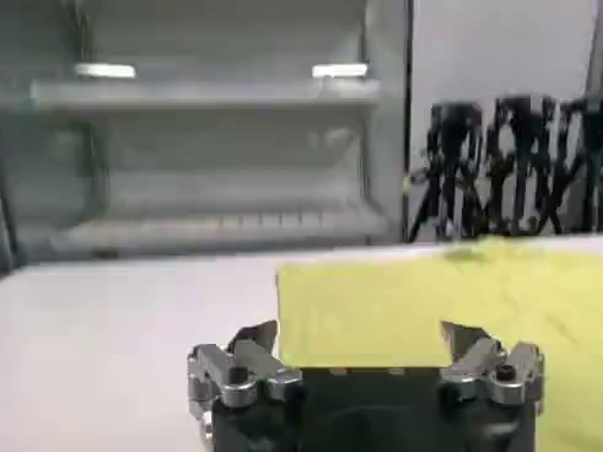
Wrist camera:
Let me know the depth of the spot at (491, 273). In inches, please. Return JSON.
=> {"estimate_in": 19.1}
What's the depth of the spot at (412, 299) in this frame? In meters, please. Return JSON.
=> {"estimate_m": 0.435}
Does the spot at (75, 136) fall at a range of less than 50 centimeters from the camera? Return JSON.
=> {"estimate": false}
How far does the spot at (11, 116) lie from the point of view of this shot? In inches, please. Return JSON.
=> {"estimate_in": 40.2}
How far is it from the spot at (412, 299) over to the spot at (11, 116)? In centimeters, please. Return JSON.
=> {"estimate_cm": 105.3}
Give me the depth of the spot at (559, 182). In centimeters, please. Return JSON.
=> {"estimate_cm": 142.2}
